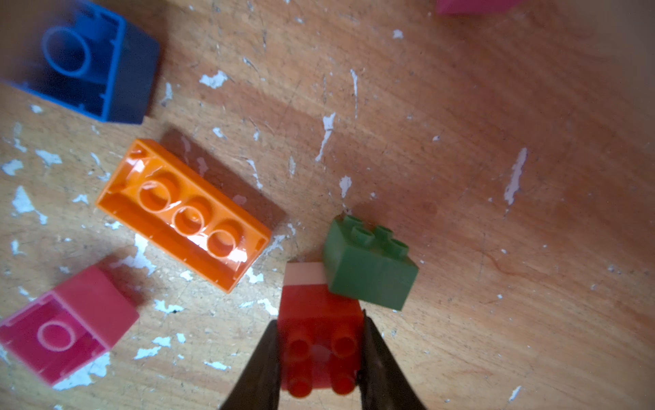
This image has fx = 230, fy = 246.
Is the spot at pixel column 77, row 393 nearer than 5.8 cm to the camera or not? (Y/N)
N
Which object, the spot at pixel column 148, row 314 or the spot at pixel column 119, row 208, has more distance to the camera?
the spot at pixel column 148, row 314
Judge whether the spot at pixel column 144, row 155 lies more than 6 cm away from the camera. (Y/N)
Y
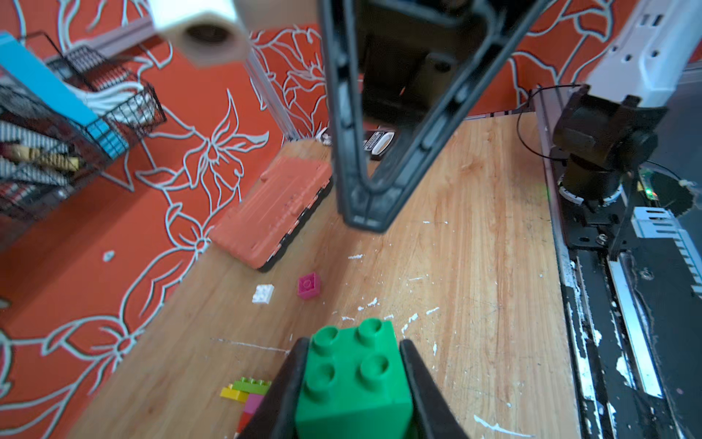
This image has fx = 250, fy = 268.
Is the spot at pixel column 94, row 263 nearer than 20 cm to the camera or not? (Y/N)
N
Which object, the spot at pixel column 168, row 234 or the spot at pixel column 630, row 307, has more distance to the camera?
the spot at pixel column 168, row 234
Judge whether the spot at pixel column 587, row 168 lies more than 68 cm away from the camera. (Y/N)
N
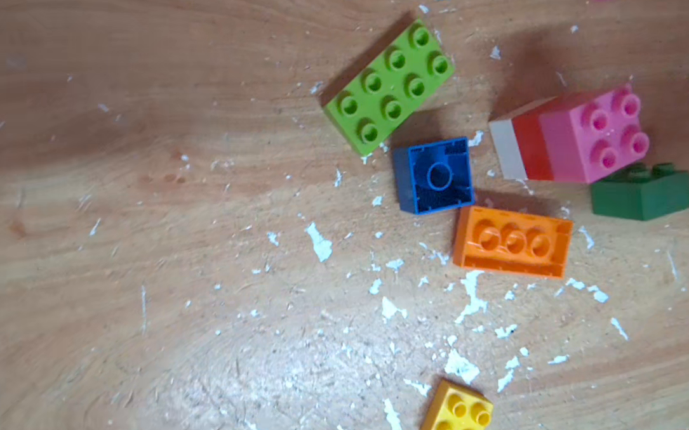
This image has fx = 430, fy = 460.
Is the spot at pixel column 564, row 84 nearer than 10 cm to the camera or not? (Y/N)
N
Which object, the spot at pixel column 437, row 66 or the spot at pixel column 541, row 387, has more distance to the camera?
the spot at pixel column 541, row 387
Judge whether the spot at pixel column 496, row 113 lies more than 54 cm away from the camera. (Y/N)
N
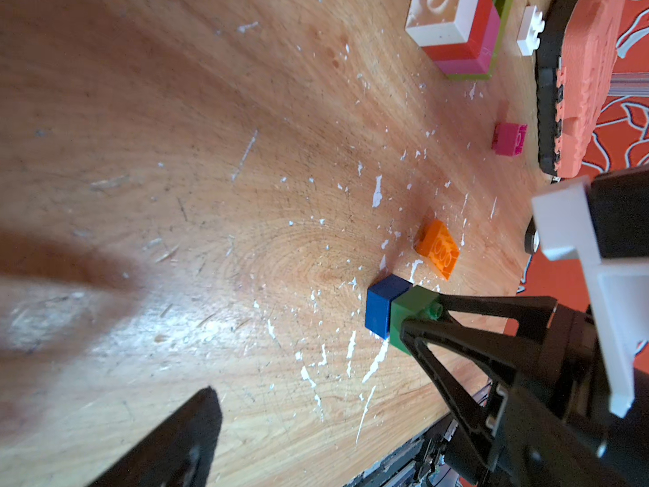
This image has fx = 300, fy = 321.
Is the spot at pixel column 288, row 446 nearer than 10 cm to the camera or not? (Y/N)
N
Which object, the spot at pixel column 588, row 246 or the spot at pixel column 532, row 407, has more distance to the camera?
the spot at pixel column 588, row 246
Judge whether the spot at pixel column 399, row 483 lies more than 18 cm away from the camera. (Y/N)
Y
